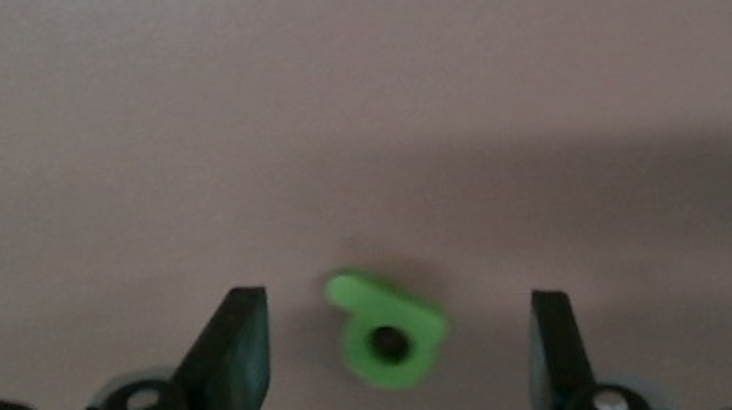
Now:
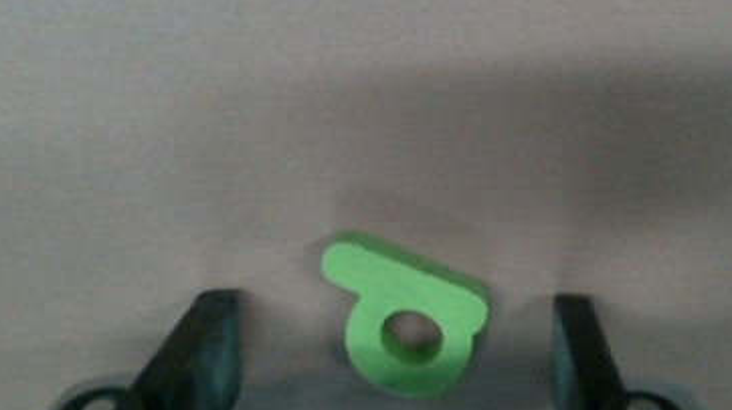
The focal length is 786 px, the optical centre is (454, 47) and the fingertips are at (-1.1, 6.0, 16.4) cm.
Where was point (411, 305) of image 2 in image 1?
[391, 323]
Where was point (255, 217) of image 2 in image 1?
[277, 252]
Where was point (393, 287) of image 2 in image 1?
[378, 310]
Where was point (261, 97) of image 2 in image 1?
[282, 163]
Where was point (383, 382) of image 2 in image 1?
[368, 377]
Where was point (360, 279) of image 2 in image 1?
[354, 303]
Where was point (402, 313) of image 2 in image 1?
[385, 328]
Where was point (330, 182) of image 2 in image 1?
[334, 230]
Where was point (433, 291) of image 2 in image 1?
[409, 313]
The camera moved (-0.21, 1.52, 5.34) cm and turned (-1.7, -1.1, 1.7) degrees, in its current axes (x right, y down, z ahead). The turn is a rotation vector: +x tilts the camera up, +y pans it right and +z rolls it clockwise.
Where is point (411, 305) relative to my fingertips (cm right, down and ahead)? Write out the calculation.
In image 1: (391, 323)
Lens distortion: small
Without the rotation = (391, 323) rotated by (1.7, 1.1, -1.7) degrees = (414, 298)
Shift in y = 298 − 305 = -7 px, too small to triangulate
Depth by eye ≈ 14.6 cm
Right of the camera = (x − centre x) × depth / focal length = (411 − 454) × 14.6 / 786 = -0.8 cm
Down from the camera = (y − centre y) × depth / focal length = (305 − 47) × 14.6 / 786 = 4.8 cm
Offset = (right, down, depth) − fingertips = (-0.8, 4.8, 14.6) − (-1.1, 6.0, 16.4) = (0.3, -1.2, -1.8) cm
Between the fingers? maybe
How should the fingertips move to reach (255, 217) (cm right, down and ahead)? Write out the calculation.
In image 1: (277, 252)
Lens distortion: small
Without the rotation = (277, 252) rotated by (1.7, 1.1, -1.7) degrees = (300, 231)
Shift in x = 300 − 255 = 45 px
Pixels from centre = 300 − 454 = -154 px
Depth = (focal length × move right − pixels from centre × move ahead) / shift = (786 × (-0.21) − (-154) × 5.34) / 45 = (-165.06 − (-822.36)) / 45 = 657.3 / 45 = 14.6 cm
Right of the camera = (x − centre x) × depth / focal length = (255 − 454) × 14.6 / 786 = -3.7 cm
Down from the camera = (y − centre y) × depth / focal length = (217 − 47) × 14.6 / 786 = 3.2 cm
Offset = (right, down, depth) − fingertips = (-3.7, 3.2, 14.6) − (-1.1, 6.0, 16.4) = (-2.6, -2.8, -1.8) cm
Between the fingers? no
